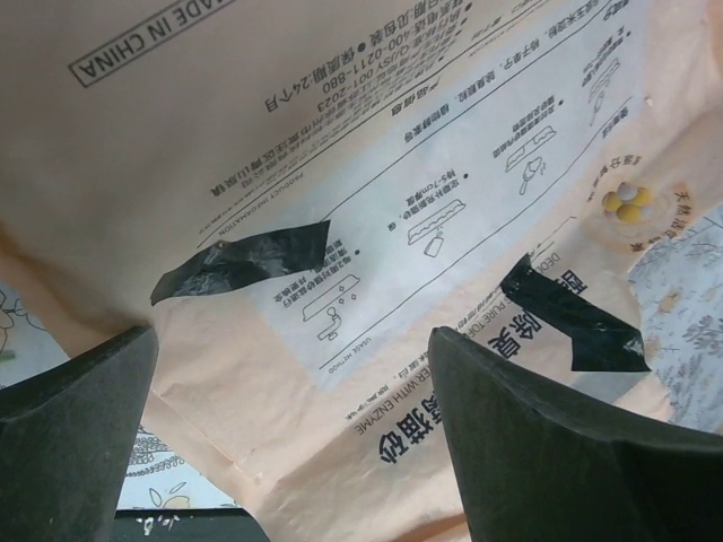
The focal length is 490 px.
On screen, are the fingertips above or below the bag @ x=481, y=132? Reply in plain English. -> The fingertips appear below the bag @ x=481, y=132 in the picture.
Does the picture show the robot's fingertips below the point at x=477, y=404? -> No.
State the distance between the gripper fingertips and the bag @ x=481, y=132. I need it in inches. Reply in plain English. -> Around 4.1 inches, I'd say.
